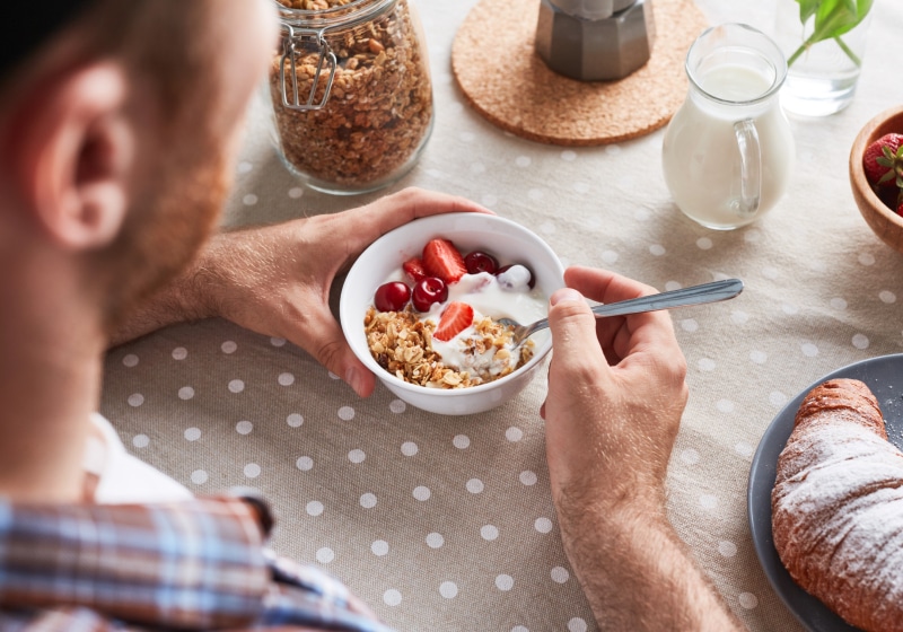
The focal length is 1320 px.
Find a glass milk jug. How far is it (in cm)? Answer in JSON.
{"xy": [729, 130], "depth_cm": 81.6}
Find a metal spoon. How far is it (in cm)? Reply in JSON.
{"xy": [646, 304], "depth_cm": 77.0}
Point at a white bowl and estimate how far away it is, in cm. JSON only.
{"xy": [465, 240], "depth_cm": 83.1}
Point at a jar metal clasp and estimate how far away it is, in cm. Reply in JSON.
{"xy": [291, 56], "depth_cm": 81.2}
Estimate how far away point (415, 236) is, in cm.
82.6
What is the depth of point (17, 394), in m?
0.517
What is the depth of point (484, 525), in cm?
75.2
